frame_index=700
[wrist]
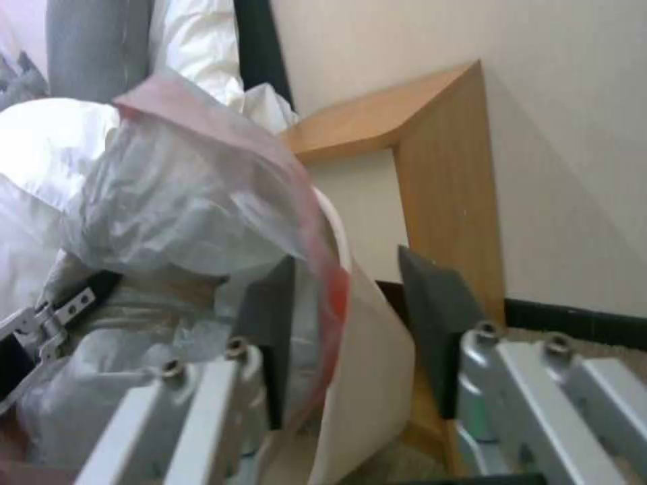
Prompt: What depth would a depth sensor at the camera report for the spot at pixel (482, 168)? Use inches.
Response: ~23.4 inches

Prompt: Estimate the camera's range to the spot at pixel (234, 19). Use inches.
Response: ~30.6 inches

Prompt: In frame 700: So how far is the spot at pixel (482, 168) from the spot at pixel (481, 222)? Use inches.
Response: ~2.9 inches

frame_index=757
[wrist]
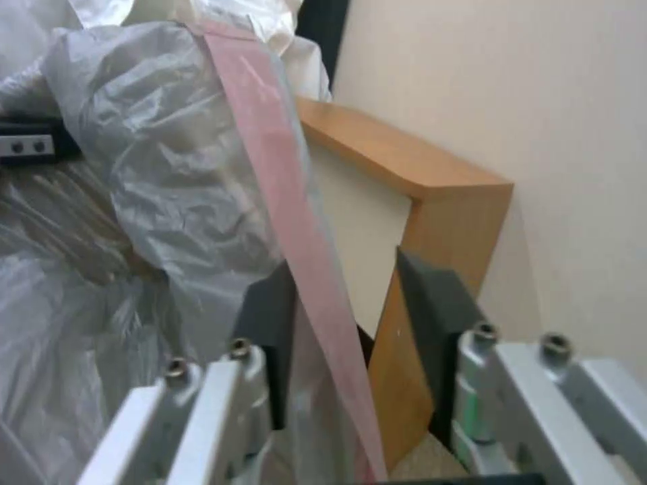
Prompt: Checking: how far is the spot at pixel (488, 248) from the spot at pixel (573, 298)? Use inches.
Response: ~5.5 inches

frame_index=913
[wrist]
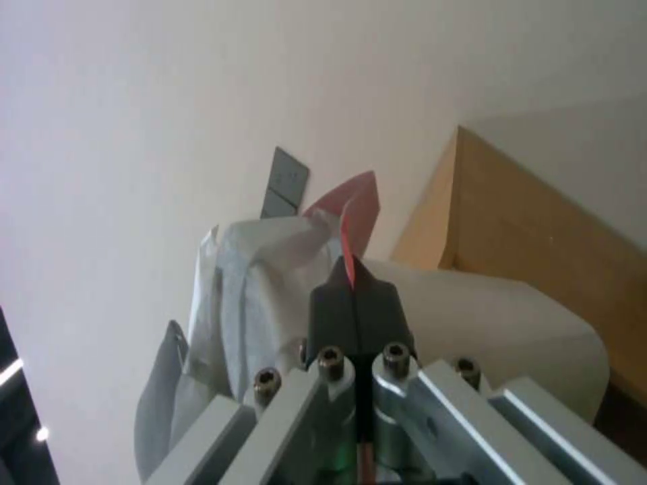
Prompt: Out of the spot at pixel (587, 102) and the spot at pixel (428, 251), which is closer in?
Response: The spot at pixel (428, 251)

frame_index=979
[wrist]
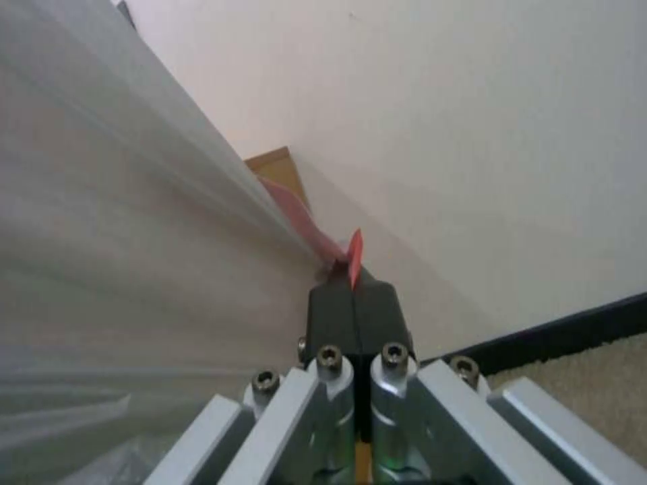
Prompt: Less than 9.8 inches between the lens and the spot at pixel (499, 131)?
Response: No

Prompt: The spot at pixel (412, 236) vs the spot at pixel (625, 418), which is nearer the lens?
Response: The spot at pixel (625, 418)

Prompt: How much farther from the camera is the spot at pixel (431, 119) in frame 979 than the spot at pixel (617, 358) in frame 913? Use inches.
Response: 8.0 inches

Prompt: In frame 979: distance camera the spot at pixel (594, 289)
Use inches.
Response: ~21.3 inches

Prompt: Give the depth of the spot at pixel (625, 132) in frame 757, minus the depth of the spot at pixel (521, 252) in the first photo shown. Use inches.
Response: -7.7 inches

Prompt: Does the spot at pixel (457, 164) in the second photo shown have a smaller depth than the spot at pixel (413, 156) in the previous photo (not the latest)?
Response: Yes

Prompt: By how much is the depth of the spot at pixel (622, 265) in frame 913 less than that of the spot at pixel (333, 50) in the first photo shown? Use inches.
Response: 10.5 inches

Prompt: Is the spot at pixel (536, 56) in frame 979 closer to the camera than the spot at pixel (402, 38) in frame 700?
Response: Yes

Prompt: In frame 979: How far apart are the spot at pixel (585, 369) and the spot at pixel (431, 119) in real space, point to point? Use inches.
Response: ~15.2 inches

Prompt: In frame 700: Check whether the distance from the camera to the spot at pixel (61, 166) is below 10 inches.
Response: No

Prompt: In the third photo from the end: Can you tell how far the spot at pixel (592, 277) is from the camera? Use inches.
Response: ~20.1 inches

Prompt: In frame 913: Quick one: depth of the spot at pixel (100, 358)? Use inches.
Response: ~61.5 inches

